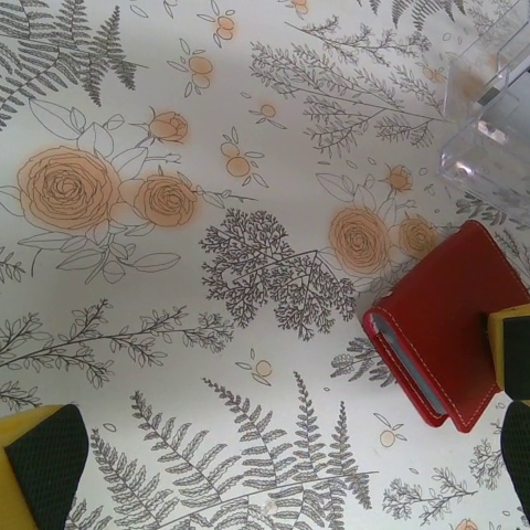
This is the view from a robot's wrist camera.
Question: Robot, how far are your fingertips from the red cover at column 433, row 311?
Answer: around 14.6 cm

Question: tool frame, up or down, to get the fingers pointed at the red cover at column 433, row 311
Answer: down

